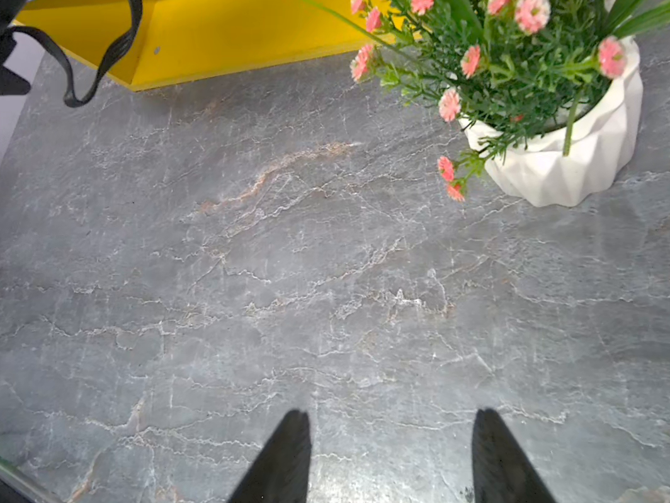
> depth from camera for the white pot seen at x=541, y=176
Roughly 205 mm.
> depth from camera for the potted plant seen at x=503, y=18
Roughly 134 mm.
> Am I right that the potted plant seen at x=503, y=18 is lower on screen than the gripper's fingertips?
No.
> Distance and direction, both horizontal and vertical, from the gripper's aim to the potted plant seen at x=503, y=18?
Just 36 mm right and 75 mm up.
